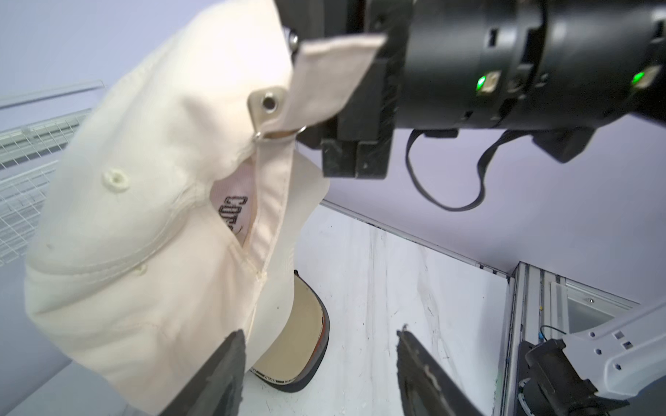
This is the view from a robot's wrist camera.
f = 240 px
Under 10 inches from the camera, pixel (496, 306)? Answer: No.
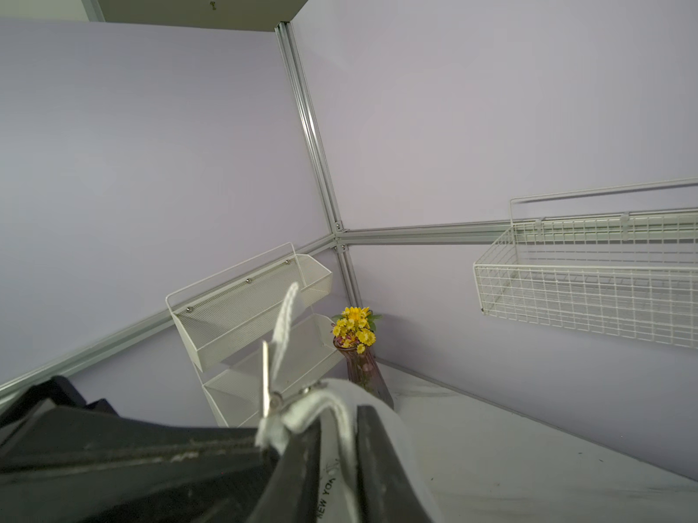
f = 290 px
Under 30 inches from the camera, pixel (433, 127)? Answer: Yes.
